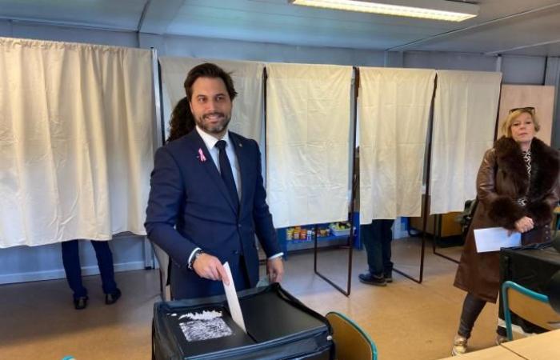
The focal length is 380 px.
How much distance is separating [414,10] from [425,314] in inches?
89.3

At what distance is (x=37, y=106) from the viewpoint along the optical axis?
2.47 meters

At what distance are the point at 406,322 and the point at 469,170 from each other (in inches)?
63.9

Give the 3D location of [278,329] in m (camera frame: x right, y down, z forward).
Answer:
(-0.01, 0.37, 0.96)

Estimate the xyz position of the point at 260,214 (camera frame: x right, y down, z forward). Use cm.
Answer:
(-8, 15, 161)

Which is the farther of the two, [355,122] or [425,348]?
[355,122]

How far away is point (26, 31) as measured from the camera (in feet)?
10.5

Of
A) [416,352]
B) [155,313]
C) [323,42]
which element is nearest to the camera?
[155,313]

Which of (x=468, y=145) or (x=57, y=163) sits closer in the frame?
(x=57, y=163)

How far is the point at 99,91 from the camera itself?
2.67 metres

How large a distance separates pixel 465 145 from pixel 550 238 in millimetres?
1428

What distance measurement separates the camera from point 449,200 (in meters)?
3.58

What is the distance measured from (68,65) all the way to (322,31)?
2109 millimetres

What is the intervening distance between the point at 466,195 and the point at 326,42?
2.07m

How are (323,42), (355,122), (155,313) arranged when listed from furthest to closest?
(323,42) → (355,122) → (155,313)

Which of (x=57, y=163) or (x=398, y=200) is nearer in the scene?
(x=57, y=163)

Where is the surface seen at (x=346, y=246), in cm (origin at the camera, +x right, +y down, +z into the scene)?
(80, 81, 464)

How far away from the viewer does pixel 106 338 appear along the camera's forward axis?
263 cm

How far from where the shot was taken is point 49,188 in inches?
100

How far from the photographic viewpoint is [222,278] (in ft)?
3.63

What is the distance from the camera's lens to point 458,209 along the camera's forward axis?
3.64m

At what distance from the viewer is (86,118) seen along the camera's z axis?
104 inches

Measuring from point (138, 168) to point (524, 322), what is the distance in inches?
98.4
